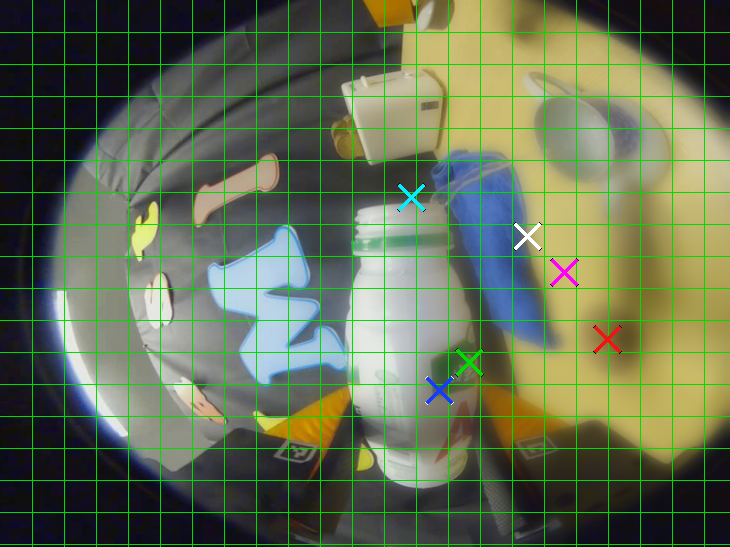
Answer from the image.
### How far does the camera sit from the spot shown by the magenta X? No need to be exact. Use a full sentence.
The depth at the spot shown by the magenta X is 0.24 metres.

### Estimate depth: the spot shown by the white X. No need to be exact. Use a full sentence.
The spot shown by the white X lies at roughly 0.30 metres from the camera.

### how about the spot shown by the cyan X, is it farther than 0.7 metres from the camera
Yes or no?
no

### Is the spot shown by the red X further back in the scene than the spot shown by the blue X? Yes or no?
yes

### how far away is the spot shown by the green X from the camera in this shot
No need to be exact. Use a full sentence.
The estimated depth of the spot shown by the green X from the camera is 0.08 metres.

